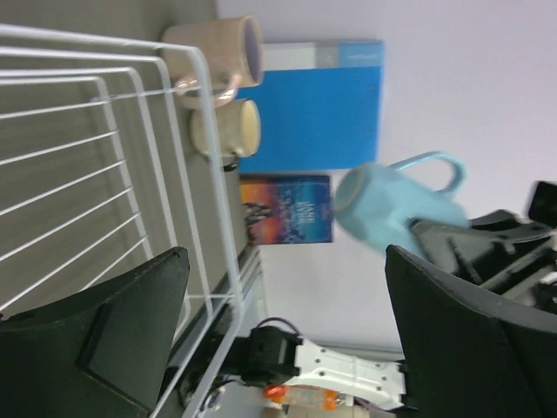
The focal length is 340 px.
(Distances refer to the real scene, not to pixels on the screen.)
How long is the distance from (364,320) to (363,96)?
56.6 centimetres

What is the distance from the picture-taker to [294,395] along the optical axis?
2.996 feet

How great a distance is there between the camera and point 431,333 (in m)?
0.100

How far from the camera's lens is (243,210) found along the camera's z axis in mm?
758

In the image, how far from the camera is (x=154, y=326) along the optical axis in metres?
0.113

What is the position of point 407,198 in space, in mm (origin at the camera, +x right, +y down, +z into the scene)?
(110, -9, 299)

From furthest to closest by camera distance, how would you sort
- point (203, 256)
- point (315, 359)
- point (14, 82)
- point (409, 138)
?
point (409, 138)
point (203, 256)
point (315, 359)
point (14, 82)

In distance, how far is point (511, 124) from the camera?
2.107 feet

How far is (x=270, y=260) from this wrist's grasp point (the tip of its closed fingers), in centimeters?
72.5

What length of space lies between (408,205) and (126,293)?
0.840ft

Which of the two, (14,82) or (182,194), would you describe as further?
(182,194)

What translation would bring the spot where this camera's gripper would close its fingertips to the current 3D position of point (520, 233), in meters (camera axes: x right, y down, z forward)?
(0.206, 0.002, 0.145)

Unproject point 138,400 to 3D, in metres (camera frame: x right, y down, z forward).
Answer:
(-0.043, 0.057, 0.101)

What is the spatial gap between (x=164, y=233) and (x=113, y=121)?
0.160 metres

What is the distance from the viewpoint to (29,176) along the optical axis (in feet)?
0.880

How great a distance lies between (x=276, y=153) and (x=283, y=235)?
0.189 meters

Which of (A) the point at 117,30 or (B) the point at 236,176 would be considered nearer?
(A) the point at 117,30

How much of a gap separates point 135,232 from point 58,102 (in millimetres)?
159

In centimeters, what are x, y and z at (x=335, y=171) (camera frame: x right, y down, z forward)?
(11.2, -8.2, 72.5)

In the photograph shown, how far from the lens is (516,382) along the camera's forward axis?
2.48 inches

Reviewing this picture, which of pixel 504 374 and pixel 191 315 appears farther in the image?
pixel 191 315

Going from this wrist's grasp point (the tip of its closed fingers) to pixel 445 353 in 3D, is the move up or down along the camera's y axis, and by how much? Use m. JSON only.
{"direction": "down", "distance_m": 0.020}

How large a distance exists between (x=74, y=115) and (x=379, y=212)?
0.291 meters

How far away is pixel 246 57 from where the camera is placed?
45.7 centimetres

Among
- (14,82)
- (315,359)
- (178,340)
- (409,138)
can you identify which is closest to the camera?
(14,82)

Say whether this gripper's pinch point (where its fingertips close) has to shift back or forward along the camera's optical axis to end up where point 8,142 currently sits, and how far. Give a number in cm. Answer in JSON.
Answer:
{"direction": "forward", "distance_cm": 10.3}

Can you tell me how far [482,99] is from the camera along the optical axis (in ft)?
2.083
